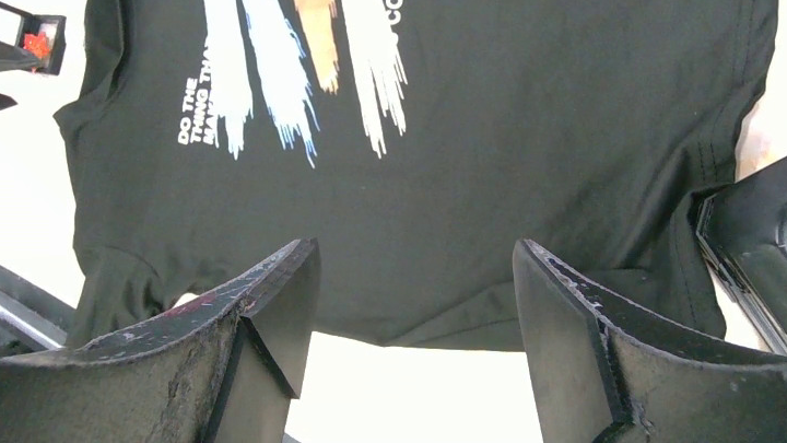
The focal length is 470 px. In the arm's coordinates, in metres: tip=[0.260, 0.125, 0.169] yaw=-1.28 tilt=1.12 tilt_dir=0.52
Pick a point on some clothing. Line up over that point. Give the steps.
Clothing: at (413, 90)
Spot straight below the gripper: (526, 262)
Offset right in the image: about -0.074 m
Offset up in the image: about 0.121 m
Image right, in the arm's axes = (cos(yaw), sin(yaw)) = (cos(-1.28), sin(-1.28)) = (0.287, -0.958)
Image up, in the arm's axes = (-sin(yaw), cos(yaw)) = (0.958, 0.287)
Move = offset right * image right + offset up * image up = -0.074 * (0.287, -0.958) + 0.121 * (0.958, 0.287) = (0.095, 0.106) m
Target = tip + move = (0.260, 0.125) + (0.095, 0.106) = (0.355, 0.231) m
Length of the move = sqrt(0.095^2 + 0.106^2) = 0.142 m
Already lined up (within 0.02 m)? 0.142 >= 0.02, so no
